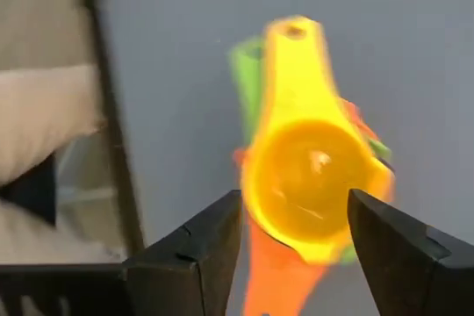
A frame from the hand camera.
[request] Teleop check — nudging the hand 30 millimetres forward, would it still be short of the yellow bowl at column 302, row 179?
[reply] yes
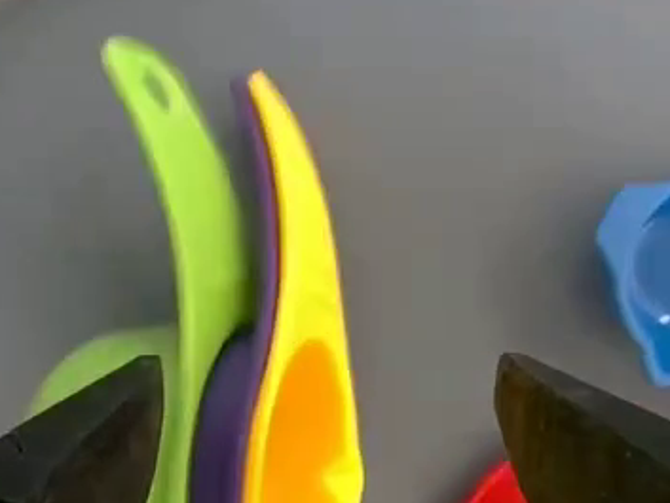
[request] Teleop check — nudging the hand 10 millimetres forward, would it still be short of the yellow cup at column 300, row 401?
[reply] yes
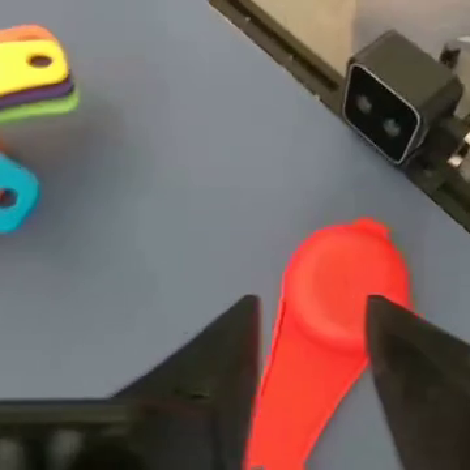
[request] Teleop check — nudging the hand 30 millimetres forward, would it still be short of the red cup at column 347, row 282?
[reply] yes
